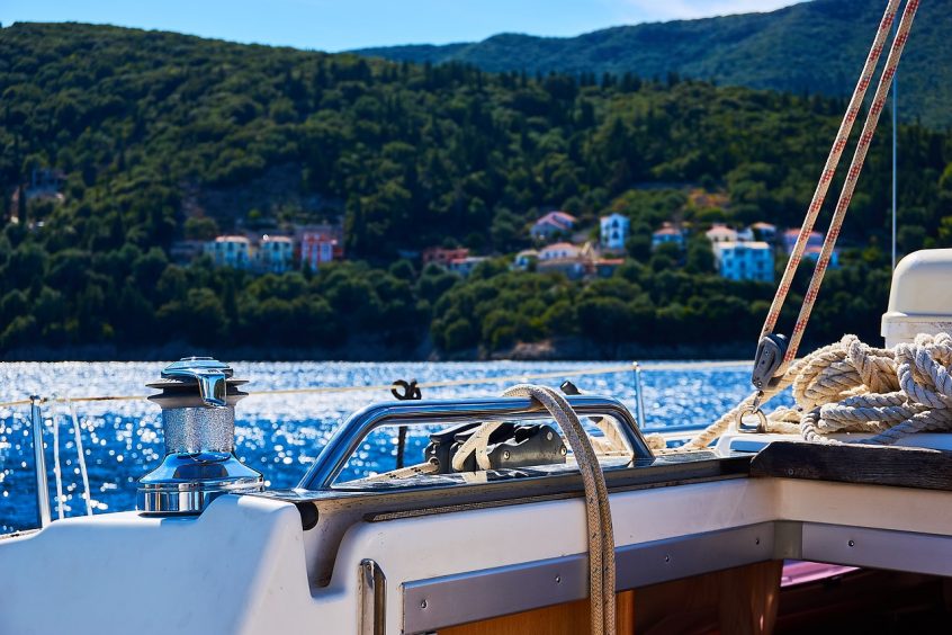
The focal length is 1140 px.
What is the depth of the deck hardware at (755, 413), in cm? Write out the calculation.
Opposite edges: (756, 392), (756, 433)
Actual span ≈ 6.8 cm
Apparent span = 433 - 392 = 41 px
Distance from the camera = focal length · actual span / apparent span = 1140 · 6.8 / 41 = 189.1 cm
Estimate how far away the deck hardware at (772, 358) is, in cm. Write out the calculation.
Opposite edges: (774, 333), (760, 391)
Actual span ≈ 9.9 cm
Apparent span = √((774 - 760)² + (391 - 333)²) = 60 px
Distance from the camera = focal length · actual span / apparent span = 1140 · 9.9 / 60 = 188.1 cm
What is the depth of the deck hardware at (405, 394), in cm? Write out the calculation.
Opposite edges: (397, 379), (403, 467)
Actual span ≈ 20.5 cm
Apparent span = √((403 - 397)² + (467 - 379)²) = 88 px
Distance from the camera = focal length · actual span / apparent span = 1140 · 20.5 / 88 = 265.6 cm
